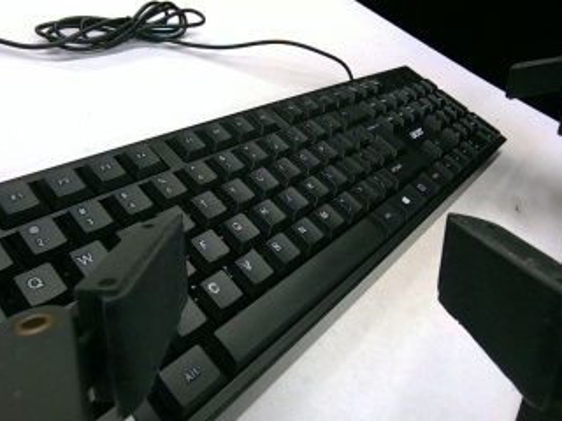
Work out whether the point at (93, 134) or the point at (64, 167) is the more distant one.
the point at (93, 134)

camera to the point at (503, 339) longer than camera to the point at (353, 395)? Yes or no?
no

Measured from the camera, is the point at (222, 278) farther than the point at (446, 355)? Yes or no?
no

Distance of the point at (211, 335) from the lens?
about 5.7 inches

